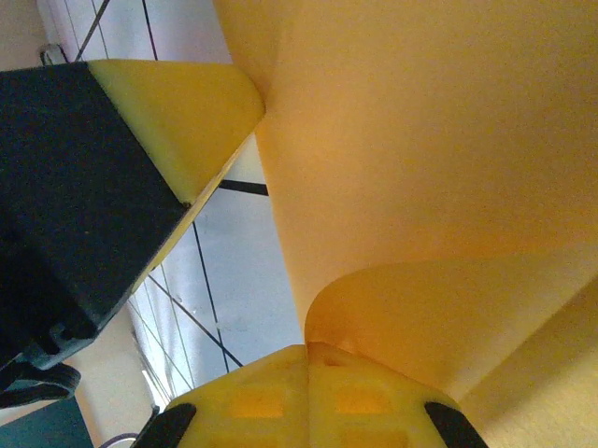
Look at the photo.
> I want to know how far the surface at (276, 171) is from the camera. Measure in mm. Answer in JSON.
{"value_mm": 113}
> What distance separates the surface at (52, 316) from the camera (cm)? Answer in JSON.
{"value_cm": 8.5}
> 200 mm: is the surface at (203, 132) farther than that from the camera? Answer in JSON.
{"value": false}
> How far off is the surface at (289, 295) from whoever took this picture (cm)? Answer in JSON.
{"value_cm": 13.0}
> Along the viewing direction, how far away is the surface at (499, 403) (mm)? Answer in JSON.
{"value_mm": 71}
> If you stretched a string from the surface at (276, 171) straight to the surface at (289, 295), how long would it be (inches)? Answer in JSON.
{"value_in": 1.8}
